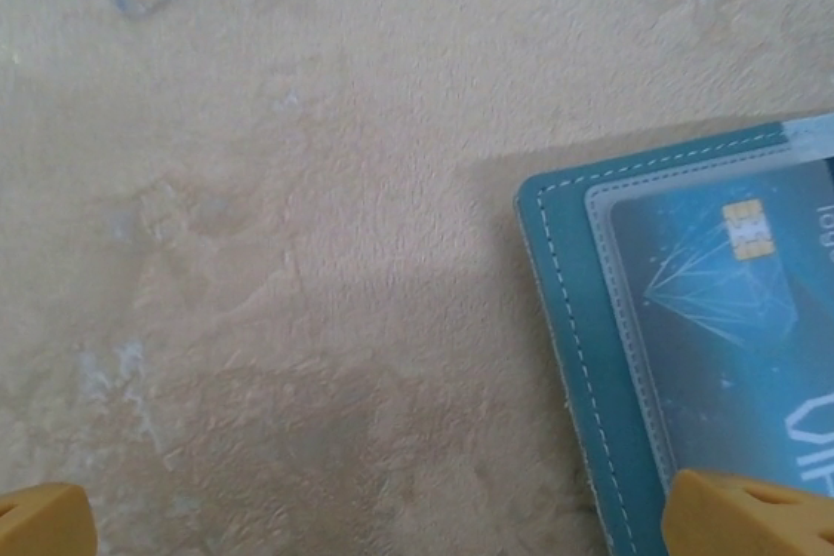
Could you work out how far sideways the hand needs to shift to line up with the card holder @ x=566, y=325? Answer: Right by 3.7 centimeters
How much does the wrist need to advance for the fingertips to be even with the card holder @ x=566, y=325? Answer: ~2.7 centimeters
